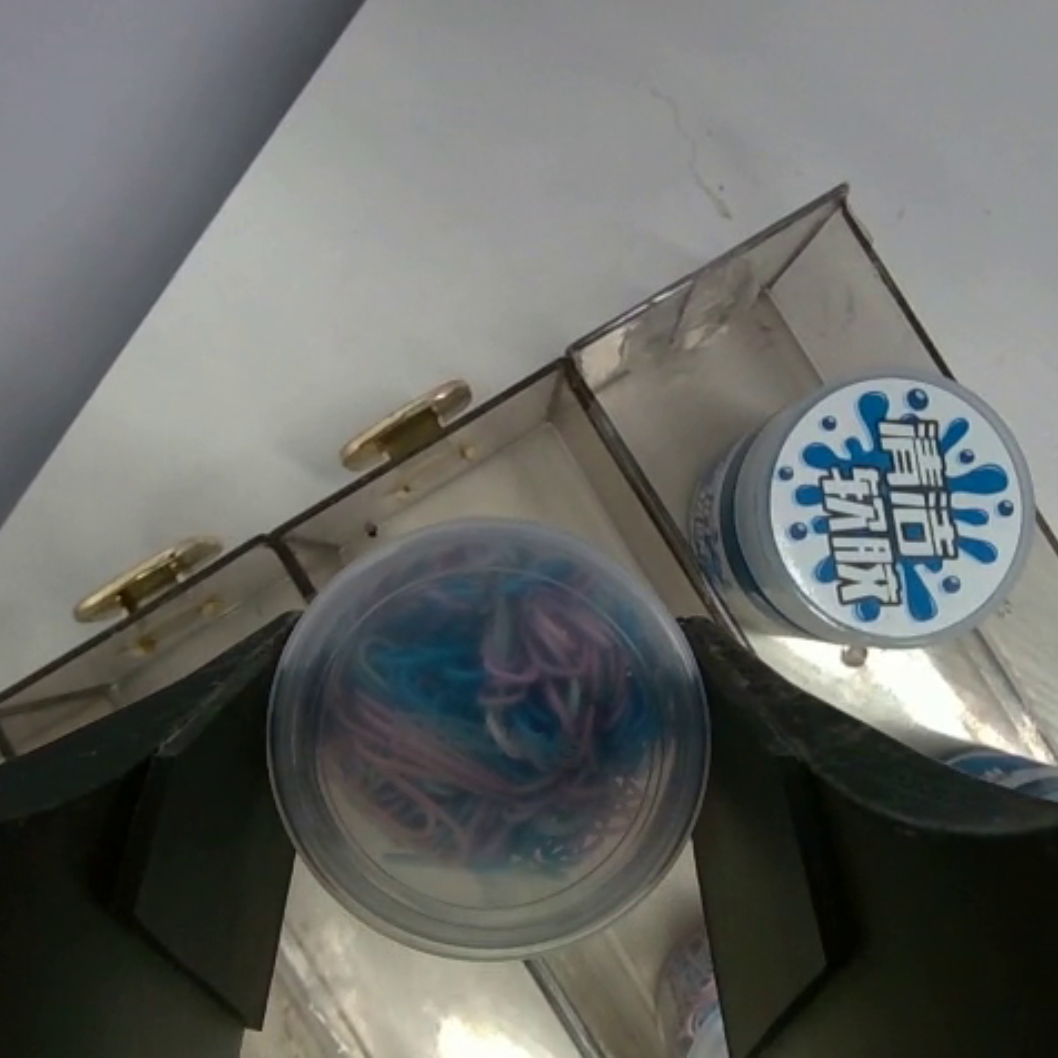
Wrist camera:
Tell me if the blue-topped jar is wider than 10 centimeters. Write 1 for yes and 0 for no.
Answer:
0
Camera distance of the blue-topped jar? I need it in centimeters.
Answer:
19 centimeters
